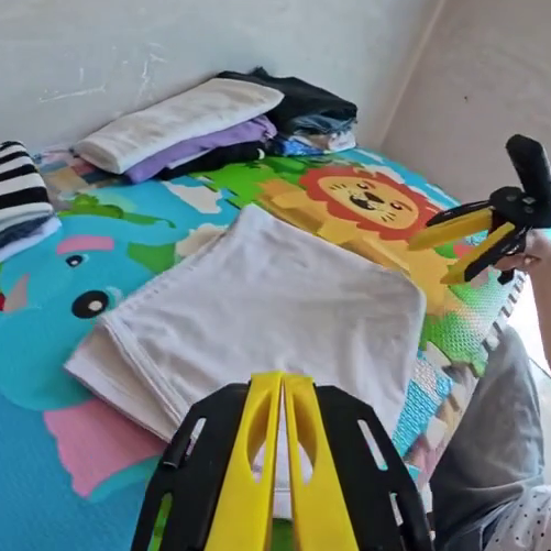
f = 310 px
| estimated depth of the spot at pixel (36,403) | 9.9 in. |
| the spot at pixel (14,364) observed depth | 10.9 in. |
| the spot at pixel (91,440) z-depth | 9.3 in. |
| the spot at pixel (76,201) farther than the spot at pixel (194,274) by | 5.5 in. |
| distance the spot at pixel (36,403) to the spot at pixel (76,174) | 24.0 in. |
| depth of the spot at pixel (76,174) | 26.4 in. |
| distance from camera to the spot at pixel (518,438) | 18.9 in. |
